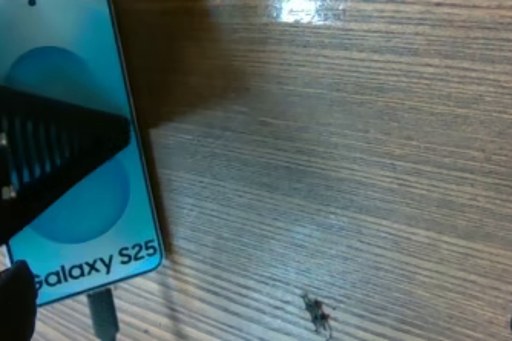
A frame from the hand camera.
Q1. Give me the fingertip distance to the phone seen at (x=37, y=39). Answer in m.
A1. 0.175 meters

